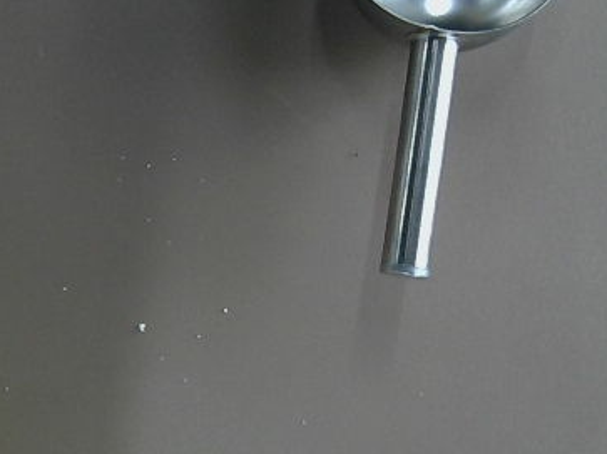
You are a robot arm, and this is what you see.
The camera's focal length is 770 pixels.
Tell me the distance from the camera to pixel (117, 302). In inches, please.
=> 13.2 inches.
I want to know how far pixel (134, 431) is from the camera. In inches, please.
=> 13.3 inches.
Can you measure pixel (288, 40) to pixel (338, 369) in inches?
=> 5.8 inches.
Where along the depth axis is pixel (388, 378), counting from the camera in inches?
=> 13.5 inches.
Find the depth of pixel (338, 369). In inches, please.
=> 13.5 inches.
Not the pixel distance, the real one: how far is pixel (117, 302) from pixel (388, 378) in inches?
=> 4.9 inches.
What distance separates pixel (14, 279) from the camera in inches?
=> 13.1 inches.
